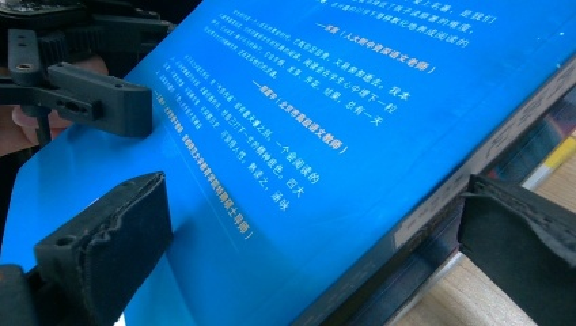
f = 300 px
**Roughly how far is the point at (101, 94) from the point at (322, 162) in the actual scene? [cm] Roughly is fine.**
around 10 centimeters

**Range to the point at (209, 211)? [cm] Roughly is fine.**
around 9 centimeters

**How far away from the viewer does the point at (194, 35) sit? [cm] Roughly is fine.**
around 16 centimeters

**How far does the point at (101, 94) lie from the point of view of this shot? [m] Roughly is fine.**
around 0.12 meters

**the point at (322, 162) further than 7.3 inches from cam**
no

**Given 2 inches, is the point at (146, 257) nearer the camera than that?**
no

